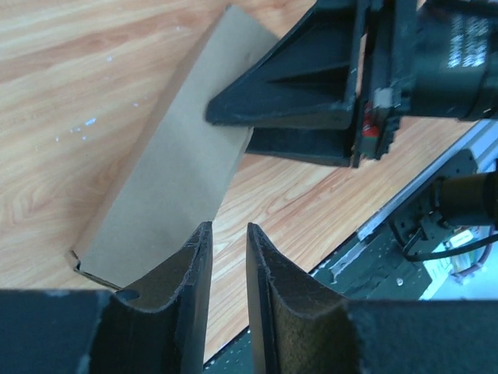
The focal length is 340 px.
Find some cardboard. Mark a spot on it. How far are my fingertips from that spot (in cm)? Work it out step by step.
Where the fingertips would meet: pixel (228, 229), depth ≈ 14.9 cm
Cardboard: pixel (166, 191), depth ≈ 17.5 cm
Forward = object depth − fingertip depth = 17.5 − 14.9 = 2.6 cm
Right of the fingertips ≈ -3.2 cm
Down from the fingertips ≈ -1.7 cm
Distance = √(forward² + right² + down²) = √(2.6² + (-3.2)² + (-1.7)²) = 4.5 cm
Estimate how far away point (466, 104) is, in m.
0.169
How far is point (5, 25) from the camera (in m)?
0.232
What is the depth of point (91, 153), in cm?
25.1
